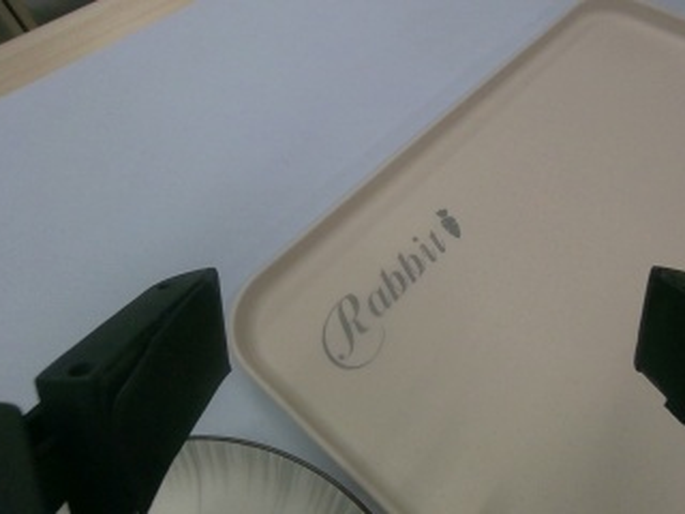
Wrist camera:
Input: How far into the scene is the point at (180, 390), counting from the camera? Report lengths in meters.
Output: ~0.081 m
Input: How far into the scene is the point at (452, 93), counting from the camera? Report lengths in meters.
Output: ~0.308 m
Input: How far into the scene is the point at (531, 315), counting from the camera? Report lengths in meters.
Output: ~0.217 m
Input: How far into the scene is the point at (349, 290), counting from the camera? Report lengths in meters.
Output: ~0.231 m
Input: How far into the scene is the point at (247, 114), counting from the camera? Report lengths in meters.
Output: ~0.310 m
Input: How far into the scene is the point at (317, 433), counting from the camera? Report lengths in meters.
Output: ~0.194 m
